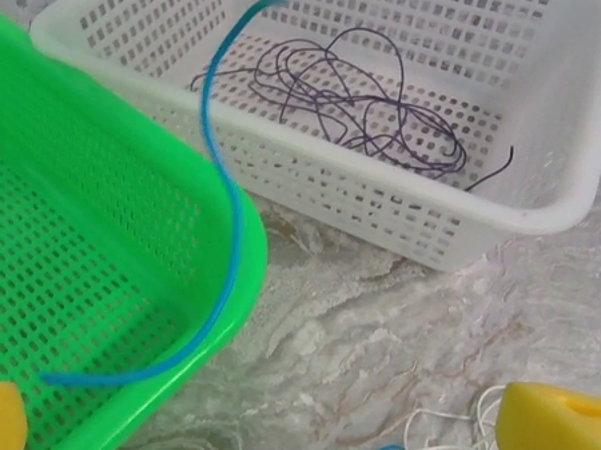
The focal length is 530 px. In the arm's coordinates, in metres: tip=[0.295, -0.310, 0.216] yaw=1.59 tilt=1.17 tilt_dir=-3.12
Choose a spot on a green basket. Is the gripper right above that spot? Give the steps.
Green basket: at (24, 231)
Spot straight below the gripper: below the picture
Error right in the picture: about -0.163 m
Error up in the picture: about 0.194 m
Picture right, in the arm's axes = (cos(yaw), sin(yaw)) = (cos(1.59), sin(1.59)) = (-0.019, 1.000)
Picture up, in the arm's axes = (-sin(yaw), cos(yaw)) = (-1.000, -0.019)
Move = error right * picture right + error up * picture up = -0.163 * (-0.019, 1.000) + 0.194 * (-1.000, -0.019) = (-0.191, -0.167) m
Goal = tip + move = (0.295, -0.310) + (-0.191, -0.167) = (0.104, -0.477) m
Length of the move = sqrt((-0.191)^2 + (-0.167)^2) = 0.254 m
Lined up (within 0.02 m)? 0.254 >= 0.02, so no
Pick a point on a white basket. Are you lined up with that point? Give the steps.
White basket: at (517, 47)
Spot straight below the gripper: below the picture
Error right in the picture: about 0.207 m
Error up in the picture: about 0.345 m
Picture right, in the arm's axes = (cos(yaw), sin(yaw)) = (cos(1.59), sin(1.59)) = (-0.019, 1.000)
Picture up, in the arm's axes = (-sin(yaw), cos(yaw)) = (-1.000, -0.019)
Move = error right * picture right + error up * picture up = 0.207 * (-0.019, 1.000) + 0.345 * (-1.000, -0.019) = (-0.349, 0.200) m
Goal = tip + move = (0.295, -0.310) + (-0.349, 0.200) = (-0.054, -0.110) m
Length of the move = sqrt((-0.349)^2 + 0.200^2) = 0.402 m
Lined up (within 0.02 m)? 0.402 >= 0.02, so no
